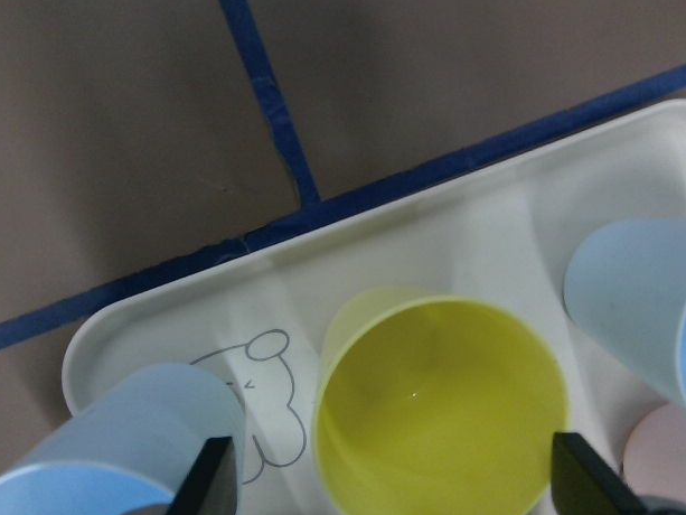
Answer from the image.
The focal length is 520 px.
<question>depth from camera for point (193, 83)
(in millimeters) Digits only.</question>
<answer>202</answer>
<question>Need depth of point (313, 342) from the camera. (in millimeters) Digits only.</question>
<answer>223</answer>
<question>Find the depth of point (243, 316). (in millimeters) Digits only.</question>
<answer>217</answer>
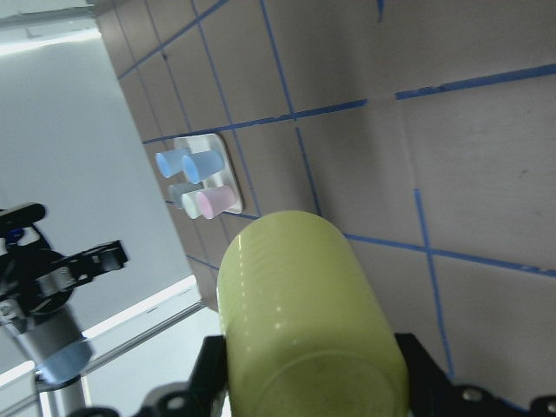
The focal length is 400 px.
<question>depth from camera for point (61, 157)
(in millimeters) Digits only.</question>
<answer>1547</answer>
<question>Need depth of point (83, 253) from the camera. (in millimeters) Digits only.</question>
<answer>436</answer>
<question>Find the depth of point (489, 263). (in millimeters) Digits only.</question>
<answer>545</answer>
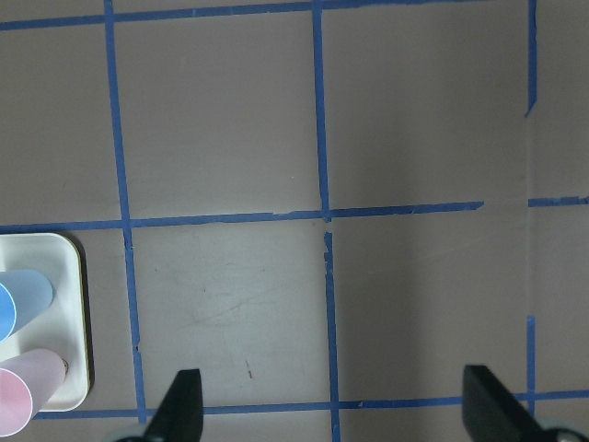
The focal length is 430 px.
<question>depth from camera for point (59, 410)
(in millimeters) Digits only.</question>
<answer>522</answer>
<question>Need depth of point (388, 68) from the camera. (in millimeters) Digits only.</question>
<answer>490</answer>
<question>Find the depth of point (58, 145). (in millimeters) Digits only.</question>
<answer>505</answer>
